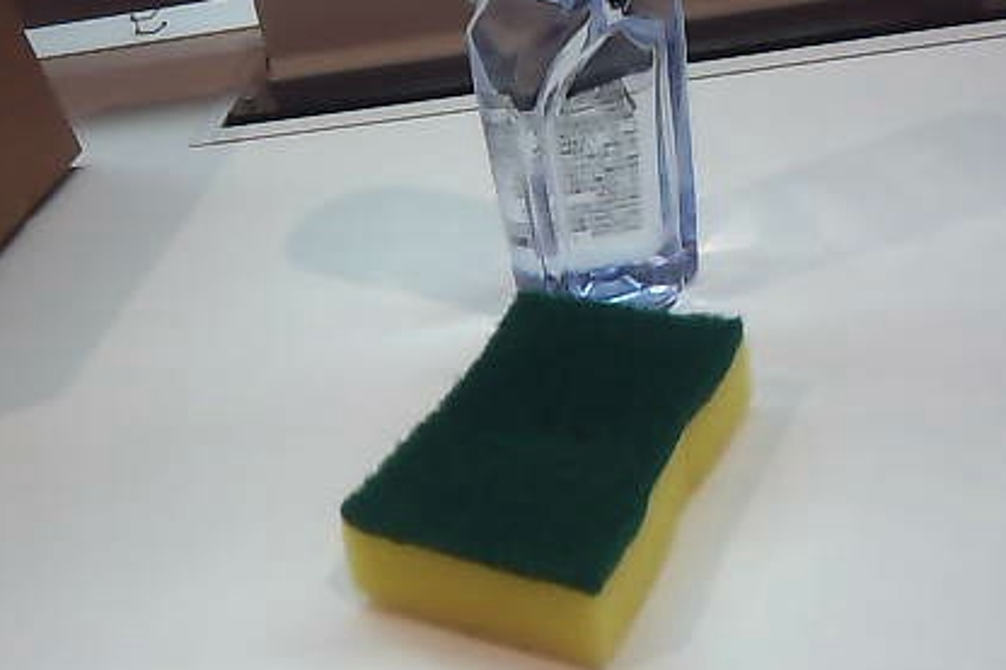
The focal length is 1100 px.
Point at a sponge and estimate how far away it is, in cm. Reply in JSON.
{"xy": [516, 523], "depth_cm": 25.4}
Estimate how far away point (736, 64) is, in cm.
49.1
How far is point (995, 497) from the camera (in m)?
0.270
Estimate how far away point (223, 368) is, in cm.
37.4
